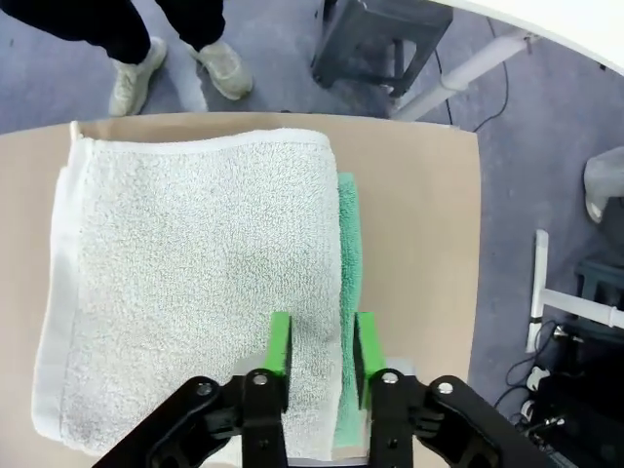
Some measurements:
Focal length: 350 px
Operator: Could you figure out which of the folded mint-green terry towel at (350, 293) and the point at (496, 345) is farther away? Format: JSON
Robot: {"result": "point at (496, 345)"}
Operator: How much farther from the viewer is the point at (552, 334) than the point at (407, 337)? Measure in feet. Format: JSON
Robot: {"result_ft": 3.3}
Operator: From this vantage point, how far off is the folded cream-white terry towel at (186, 283)? Measure in feet. Format: JSON
Robot: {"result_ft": 0.5}
Operator: Give me the range from the camera to the point at (525, 380). Measure in feet. Format: JSON
Robot: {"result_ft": 4.1}
Operator: please estimate depth for the point at (471, 47)
Measure in feet. Format: JSON
Robot: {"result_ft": 3.7}
